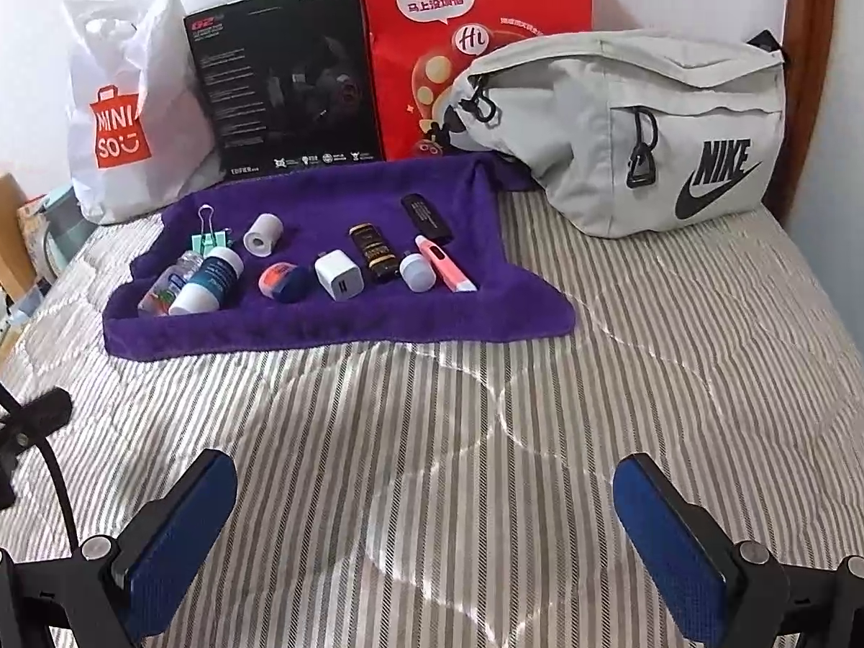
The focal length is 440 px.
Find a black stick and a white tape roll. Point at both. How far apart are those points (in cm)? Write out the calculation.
Black stick: pixel (425, 216), depth ≈ 39.1 cm
White tape roll: pixel (263, 234), depth ≈ 37.7 cm
Gap in the image plane ≈ 14.7 cm
Depth gap = 39.1 - 37.7 = 1.4 cm
Straight-line distance = √(gap in the image plane² + depth gap²) = √(14.7² + 1.4²) = 14.8 cm
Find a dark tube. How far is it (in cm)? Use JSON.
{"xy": [373, 252], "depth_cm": 36.2}
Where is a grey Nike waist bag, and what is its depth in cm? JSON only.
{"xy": [647, 124], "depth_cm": 29.5}
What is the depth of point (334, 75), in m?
0.417
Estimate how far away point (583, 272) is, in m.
0.347
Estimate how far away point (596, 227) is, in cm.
36.9
